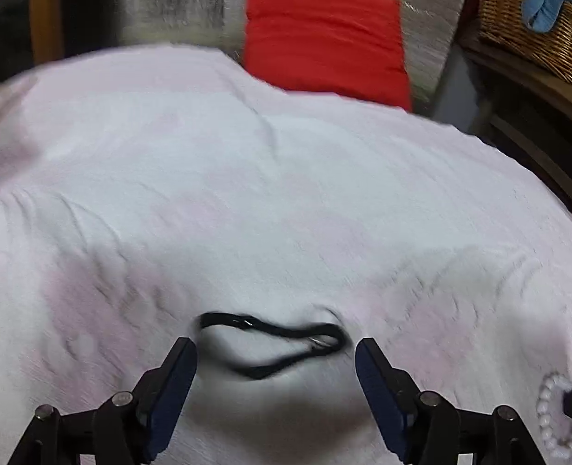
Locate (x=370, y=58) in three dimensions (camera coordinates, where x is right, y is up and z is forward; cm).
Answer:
(19.5, 40.6, 54.9)

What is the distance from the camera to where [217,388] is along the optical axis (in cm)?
10.5

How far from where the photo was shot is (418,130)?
0.39 m

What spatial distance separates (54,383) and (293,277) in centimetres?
13.7

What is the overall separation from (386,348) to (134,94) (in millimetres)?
380

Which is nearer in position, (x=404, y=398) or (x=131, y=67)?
(x=404, y=398)

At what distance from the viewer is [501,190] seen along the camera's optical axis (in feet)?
0.98

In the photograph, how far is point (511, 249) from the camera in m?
0.20

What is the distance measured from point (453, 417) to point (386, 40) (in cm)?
76.4

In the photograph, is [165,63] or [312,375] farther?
[165,63]

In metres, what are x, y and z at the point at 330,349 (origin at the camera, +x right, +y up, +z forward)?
(0.021, -0.053, 0.123)

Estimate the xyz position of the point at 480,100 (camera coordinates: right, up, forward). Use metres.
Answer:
(0.720, 0.516, 0.797)

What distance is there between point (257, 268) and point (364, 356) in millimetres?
75

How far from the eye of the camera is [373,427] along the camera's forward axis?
9.8 centimetres

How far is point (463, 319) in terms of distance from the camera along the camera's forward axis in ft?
0.46

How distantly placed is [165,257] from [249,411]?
0.10m

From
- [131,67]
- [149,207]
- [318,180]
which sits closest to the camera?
[149,207]

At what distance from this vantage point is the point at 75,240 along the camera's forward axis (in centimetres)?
15.0

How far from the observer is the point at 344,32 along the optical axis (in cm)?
53.6

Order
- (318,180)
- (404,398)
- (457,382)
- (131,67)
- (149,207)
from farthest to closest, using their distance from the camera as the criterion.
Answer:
(131,67)
(318,180)
(149,207)
(457,382)
(404,398)

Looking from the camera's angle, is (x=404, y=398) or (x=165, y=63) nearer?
(x=404, y=398)

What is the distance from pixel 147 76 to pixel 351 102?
316 millimetres

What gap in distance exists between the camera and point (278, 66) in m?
0.52
